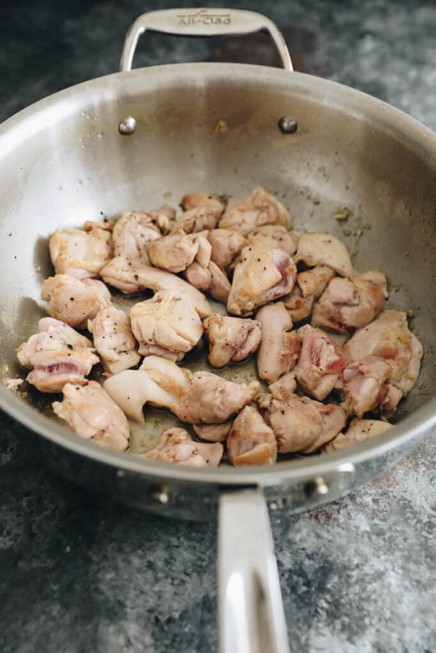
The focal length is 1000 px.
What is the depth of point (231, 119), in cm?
73.5
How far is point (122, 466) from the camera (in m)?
0.50
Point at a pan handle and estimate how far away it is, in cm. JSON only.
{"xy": [202, 29], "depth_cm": 69.8}
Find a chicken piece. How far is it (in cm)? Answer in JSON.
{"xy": [152, 282], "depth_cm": 67.9}
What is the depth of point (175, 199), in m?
0.75
